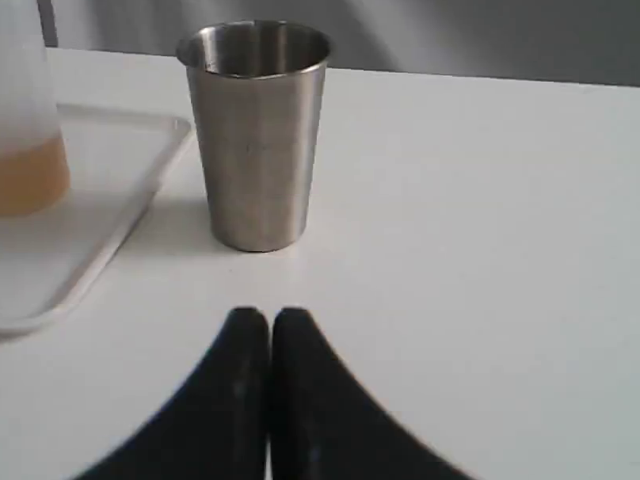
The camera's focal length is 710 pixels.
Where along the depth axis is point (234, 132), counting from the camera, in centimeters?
40.7
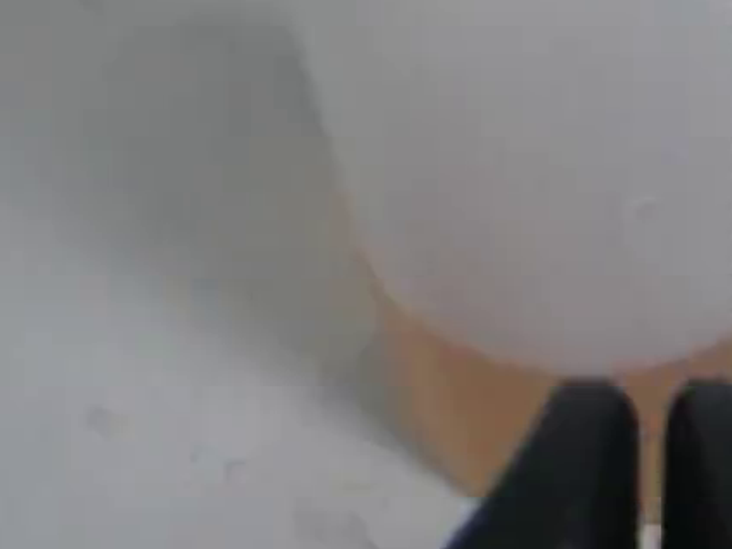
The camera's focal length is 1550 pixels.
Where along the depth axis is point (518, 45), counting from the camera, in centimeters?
15.4
